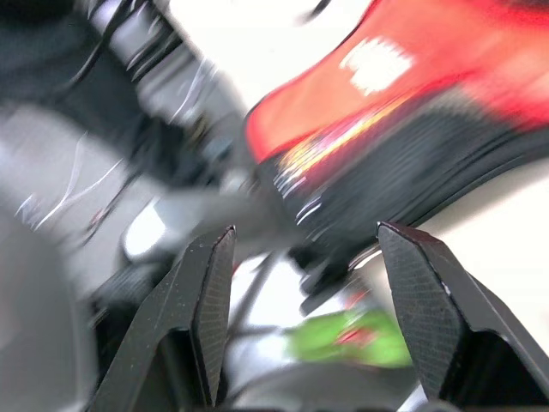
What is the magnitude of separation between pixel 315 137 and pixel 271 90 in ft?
0.21

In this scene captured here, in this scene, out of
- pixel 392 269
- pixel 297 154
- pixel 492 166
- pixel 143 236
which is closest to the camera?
pixel 392 269

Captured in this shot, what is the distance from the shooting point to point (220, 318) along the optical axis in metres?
0.08

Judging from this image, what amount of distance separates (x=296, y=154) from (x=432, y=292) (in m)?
0.15

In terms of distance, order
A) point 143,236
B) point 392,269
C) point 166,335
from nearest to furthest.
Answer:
point 166,335, point 392,269, point 143,236

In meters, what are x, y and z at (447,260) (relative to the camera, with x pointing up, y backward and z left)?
(-0.012, -0.075, -0.040)

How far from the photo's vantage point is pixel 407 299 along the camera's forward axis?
87 millimetres

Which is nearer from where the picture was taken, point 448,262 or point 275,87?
point 448,262

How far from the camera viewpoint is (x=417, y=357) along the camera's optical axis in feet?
0.27

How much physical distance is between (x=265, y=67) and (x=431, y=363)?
0.24 meters

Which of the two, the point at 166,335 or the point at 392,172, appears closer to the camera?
the point at 166,335

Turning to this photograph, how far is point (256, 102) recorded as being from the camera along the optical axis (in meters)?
0.25

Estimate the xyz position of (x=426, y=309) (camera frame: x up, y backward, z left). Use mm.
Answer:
(-23, -75, -35)

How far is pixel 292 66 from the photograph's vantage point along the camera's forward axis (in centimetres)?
25.4

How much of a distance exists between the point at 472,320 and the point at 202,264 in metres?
0.05

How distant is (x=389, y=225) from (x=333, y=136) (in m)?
0.12

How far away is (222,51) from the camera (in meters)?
0.29

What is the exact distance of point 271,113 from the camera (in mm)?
236

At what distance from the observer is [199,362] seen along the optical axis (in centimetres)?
6.6

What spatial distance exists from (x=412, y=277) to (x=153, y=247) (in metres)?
0.29

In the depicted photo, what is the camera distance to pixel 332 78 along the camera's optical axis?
0.23 m

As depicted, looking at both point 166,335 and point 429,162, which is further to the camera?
point 429,162

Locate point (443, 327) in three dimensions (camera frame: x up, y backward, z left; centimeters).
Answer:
(-2.5, -6.8, -3.5)
